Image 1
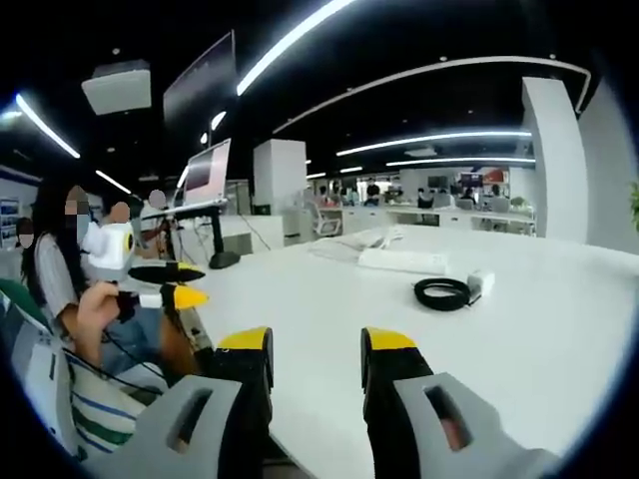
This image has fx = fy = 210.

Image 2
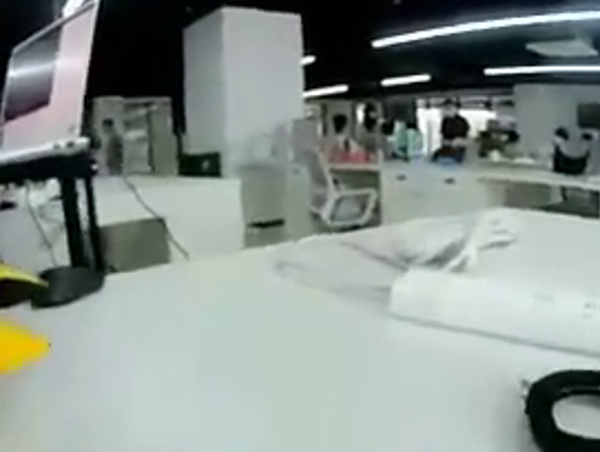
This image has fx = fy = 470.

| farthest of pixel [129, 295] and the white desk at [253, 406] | pixel [129, 295] |
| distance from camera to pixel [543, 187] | 2661 mm |
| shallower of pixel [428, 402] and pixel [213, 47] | pixel [428, 402] |
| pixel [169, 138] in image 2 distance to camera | 5329 mm |
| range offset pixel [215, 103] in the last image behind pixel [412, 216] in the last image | 1696 mm |
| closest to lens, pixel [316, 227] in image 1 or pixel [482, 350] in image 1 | pixel [482, 350] in image 1 |
